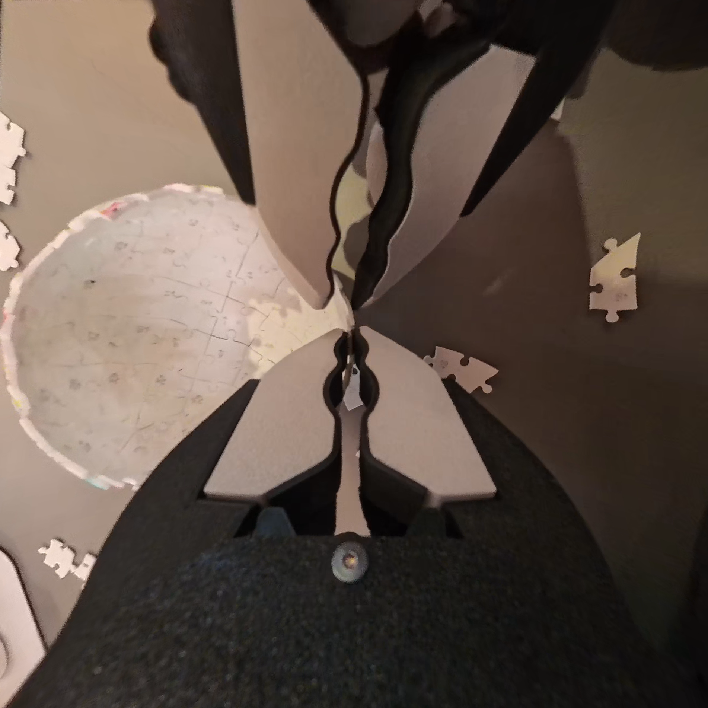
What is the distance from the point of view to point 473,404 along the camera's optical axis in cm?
8.6

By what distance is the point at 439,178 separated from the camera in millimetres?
86

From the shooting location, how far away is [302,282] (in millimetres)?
110

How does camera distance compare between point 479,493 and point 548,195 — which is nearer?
point 479,493

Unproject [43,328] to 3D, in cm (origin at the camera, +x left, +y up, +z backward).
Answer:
(11.7, 1.0, -11.3)

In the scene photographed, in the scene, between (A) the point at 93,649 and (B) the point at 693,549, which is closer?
(A) the point at 93,649

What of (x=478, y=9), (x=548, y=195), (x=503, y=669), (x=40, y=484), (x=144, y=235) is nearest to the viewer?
(x=503, y=669)

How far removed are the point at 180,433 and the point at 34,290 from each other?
0.086m

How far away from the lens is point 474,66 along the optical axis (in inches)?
2.64

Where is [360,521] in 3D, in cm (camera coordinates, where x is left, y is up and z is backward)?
(-0.5, -12.3, -22.1)

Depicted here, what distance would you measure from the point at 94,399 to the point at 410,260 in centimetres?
14.7

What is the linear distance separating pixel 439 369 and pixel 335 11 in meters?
0.162

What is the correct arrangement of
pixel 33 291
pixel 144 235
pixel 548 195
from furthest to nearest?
pixel 548 195 → pixel 144 235 → pixel 33 291

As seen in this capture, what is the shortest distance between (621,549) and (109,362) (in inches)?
12.59

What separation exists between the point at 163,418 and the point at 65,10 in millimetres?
270

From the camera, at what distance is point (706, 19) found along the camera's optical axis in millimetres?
144

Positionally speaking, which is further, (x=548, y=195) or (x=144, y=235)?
(x=548, y=195)

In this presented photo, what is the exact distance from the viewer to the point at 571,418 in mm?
185

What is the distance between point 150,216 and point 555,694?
16.9 centimetres

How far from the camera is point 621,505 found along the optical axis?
0.189 m

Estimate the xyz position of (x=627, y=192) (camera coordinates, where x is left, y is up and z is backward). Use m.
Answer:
(-0.148, 0.087, -0.161)

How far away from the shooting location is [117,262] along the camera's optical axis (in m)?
0.135

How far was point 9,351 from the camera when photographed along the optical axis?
9.9 centimetres
